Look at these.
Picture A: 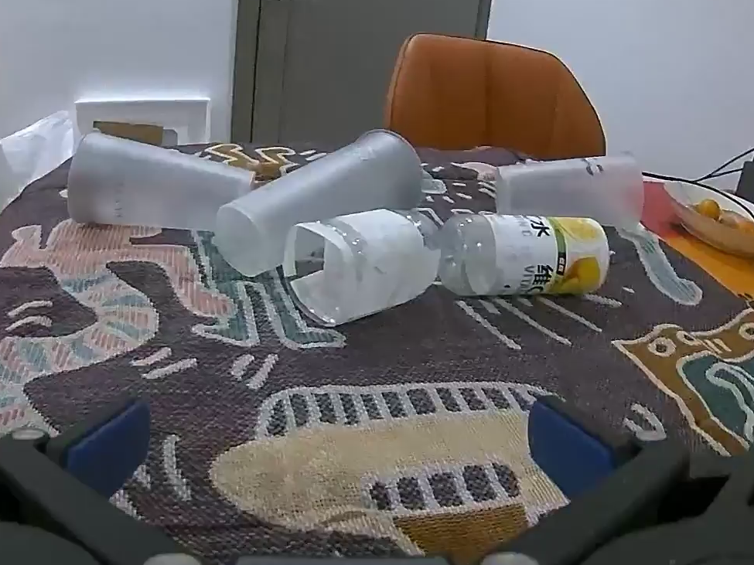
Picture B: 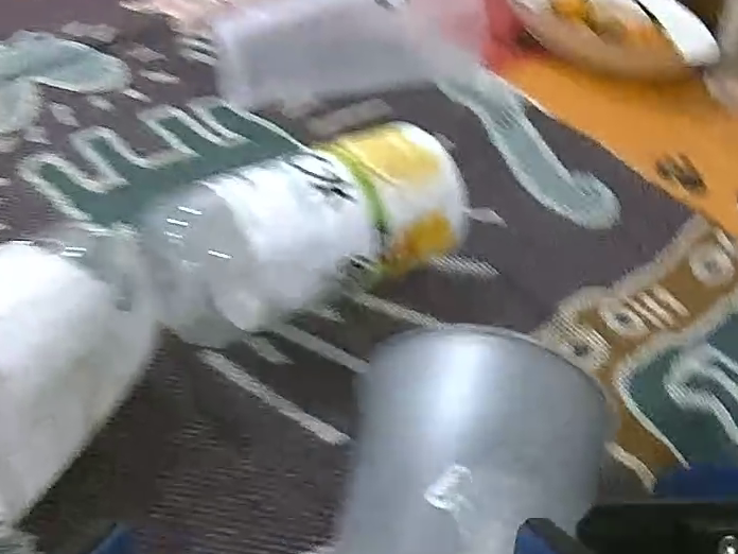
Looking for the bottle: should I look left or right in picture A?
Right
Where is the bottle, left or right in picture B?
Left
